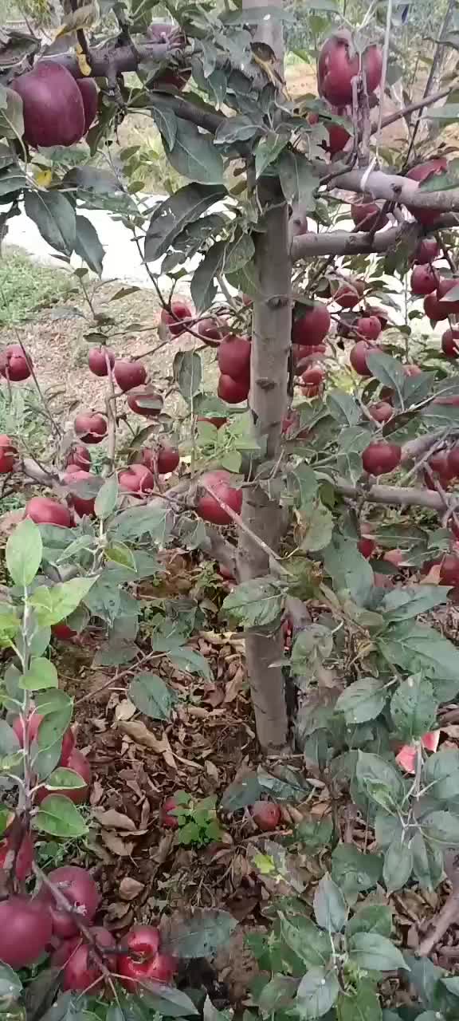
The dark red apple @ (x=50, y=105) length?
Answer: 0.076 meters.
What is the real-world size of the green leaf @ (x=178, y=215) at its longest?
Answer: 0.101 meters.
